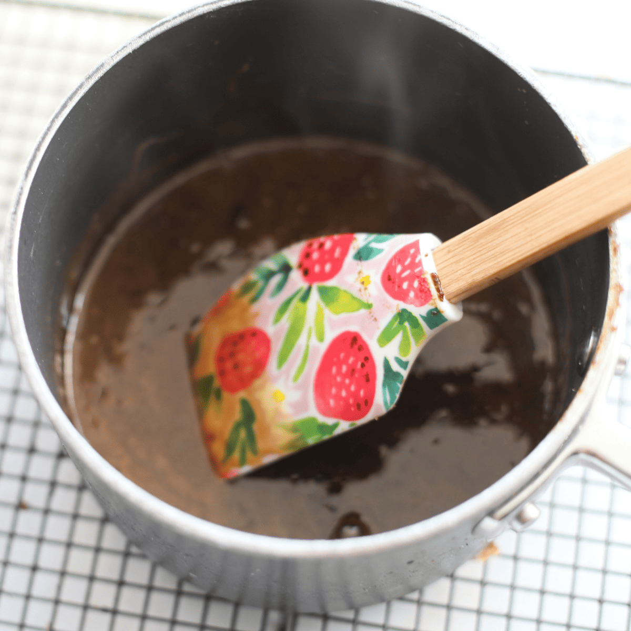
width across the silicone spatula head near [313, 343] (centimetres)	5
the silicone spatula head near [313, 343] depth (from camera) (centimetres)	28
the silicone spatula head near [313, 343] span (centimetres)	8
